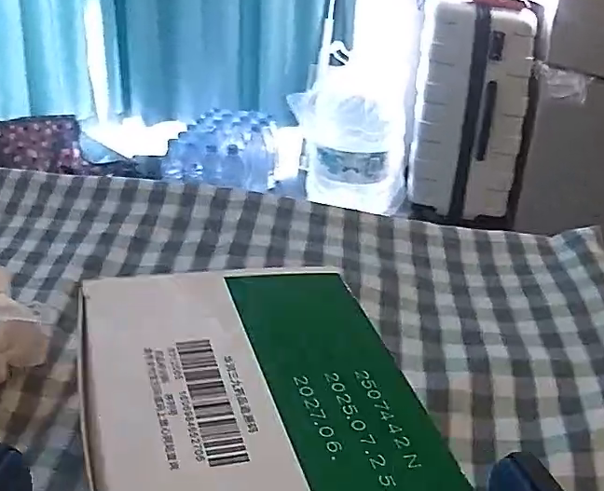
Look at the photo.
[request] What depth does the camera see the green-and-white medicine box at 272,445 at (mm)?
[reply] ~107 mm
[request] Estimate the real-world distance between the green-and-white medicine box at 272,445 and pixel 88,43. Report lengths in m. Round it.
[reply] ~2.04 m
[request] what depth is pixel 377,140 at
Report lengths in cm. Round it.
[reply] ~150 cm
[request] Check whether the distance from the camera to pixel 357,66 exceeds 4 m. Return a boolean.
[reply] false
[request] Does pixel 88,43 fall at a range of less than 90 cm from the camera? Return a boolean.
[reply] false
